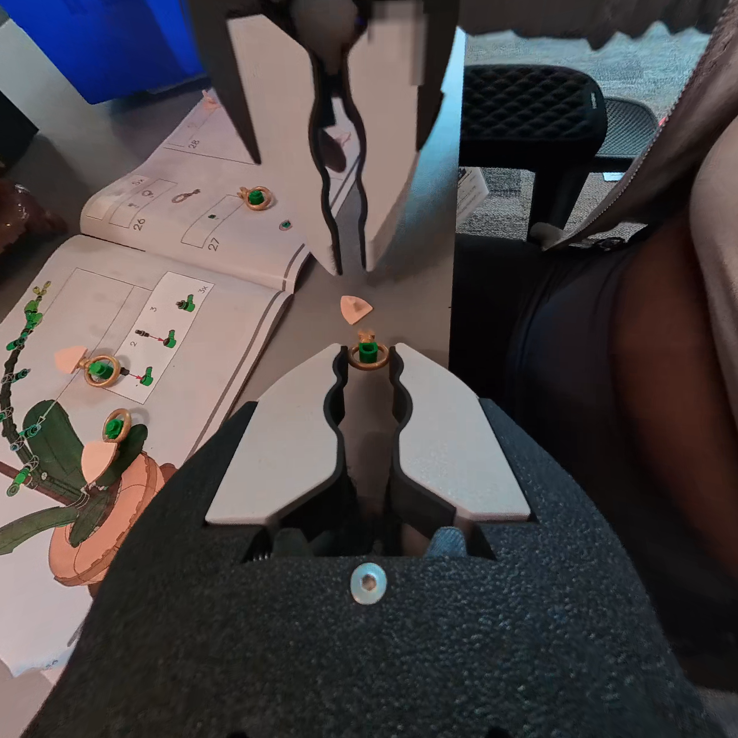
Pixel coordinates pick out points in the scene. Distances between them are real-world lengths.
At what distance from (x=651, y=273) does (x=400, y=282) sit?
0.503 feet

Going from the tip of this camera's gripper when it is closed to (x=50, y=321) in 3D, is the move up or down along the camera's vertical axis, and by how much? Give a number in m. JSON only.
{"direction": "up", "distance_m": 0.021}

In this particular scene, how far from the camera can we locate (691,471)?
6.07 inches

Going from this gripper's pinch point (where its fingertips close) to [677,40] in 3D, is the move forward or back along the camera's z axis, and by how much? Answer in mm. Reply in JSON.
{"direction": "forward", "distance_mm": 1178}

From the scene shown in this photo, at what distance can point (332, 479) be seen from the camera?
7.1 cm

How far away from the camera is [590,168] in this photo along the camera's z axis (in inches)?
11.86

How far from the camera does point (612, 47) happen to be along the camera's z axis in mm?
1350

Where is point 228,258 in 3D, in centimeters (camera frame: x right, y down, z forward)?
(-8.9, -7.0, 19.7)

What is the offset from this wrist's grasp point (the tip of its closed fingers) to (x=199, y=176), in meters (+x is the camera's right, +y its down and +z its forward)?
(-0.130, -0.140, 0.094)

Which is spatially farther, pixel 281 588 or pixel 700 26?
pixel 700 26

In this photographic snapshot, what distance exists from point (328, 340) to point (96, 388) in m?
0.134

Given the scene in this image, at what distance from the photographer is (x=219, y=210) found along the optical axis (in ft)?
0.713

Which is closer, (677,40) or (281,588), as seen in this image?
(281,588)

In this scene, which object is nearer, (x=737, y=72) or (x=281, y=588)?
(x=281, y=588)

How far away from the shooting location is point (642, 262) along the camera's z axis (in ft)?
0.651

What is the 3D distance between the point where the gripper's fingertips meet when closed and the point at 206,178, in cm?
20.6

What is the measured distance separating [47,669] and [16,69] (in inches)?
21.92

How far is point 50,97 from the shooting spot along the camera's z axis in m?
0.307

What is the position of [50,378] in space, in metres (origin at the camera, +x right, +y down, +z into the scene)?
(-0.184, 0.006, 0.179)

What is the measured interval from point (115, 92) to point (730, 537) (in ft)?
1.696

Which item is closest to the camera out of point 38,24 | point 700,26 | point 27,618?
point 27,618

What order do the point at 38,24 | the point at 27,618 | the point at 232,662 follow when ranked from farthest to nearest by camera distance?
1. the point at 38,24
2. the point at 27,618
3. the point at 232,662

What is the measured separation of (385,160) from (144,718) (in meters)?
0.163

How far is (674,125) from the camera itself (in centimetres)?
16.3

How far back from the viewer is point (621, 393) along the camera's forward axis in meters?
0.187

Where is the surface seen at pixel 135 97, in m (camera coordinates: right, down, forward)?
(-0.219, -0.255, 0.291)

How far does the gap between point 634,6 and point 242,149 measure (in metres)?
0.265
